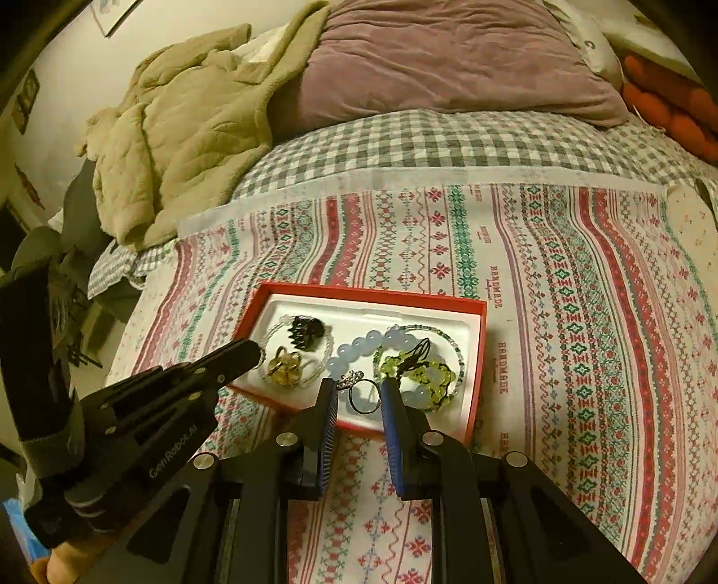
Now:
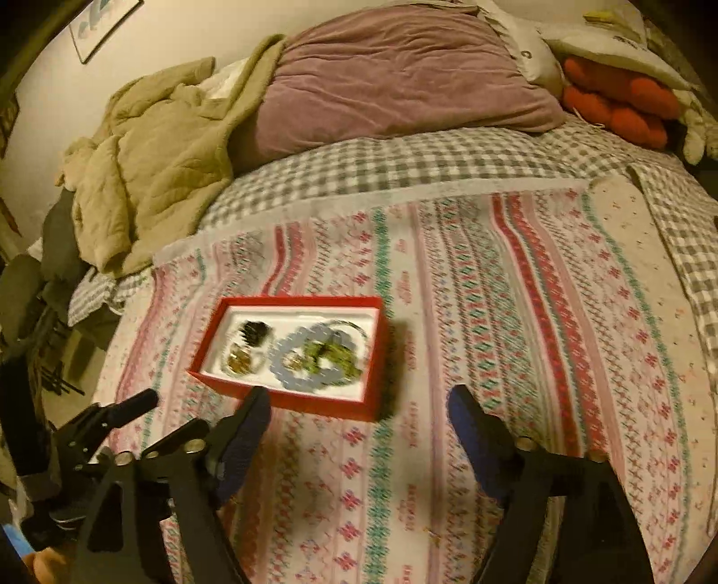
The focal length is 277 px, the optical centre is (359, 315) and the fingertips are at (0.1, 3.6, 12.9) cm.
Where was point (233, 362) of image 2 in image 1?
[276, 371]
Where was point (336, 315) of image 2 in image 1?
[416, 317]
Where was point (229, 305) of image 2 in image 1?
[272, 292]
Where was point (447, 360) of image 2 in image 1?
[545, 383]
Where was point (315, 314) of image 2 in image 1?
[388, 313]
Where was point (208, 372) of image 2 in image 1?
[242, 378]
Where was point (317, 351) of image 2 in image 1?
[397, 367]
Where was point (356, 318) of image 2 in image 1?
[444, 324]
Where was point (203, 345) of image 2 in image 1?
[234, 338]
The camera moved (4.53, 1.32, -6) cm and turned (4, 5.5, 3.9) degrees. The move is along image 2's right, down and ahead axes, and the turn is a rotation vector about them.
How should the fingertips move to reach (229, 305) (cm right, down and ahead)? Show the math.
Match in image 1: (272, 292)
Lens distortion: too large to triangulate
Depth ≈ 28.5 cm
Right of the camera ≈ -14.6 cm
Down from the camera ≈ -1.2 cm
Offset = (right, down, depth) − fingertips = (-14.6, -1.2, 28.5) − (0.1, 3.6, 12.9) = (-14.7, -4.8, 15.6) cm
If I closed now, would that point be between the fingertips? no
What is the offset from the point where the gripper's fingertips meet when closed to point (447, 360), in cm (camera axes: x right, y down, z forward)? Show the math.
Match in image 1: (545, 383)
Lens distortion: too large to triangulate
Depth ≈ 23.5 cm
Right of the camera ≈ 7.8 cm
Down from the camera ≈ 4.0 cm
Offset = (right, down, depth) − fingertips = (7.8, 4.0, 23.5) − (0.1, 3.6, 12.9) = (7.7, 0.4, 10.6) cm
If I closed now, would that point be between the fingertips? no
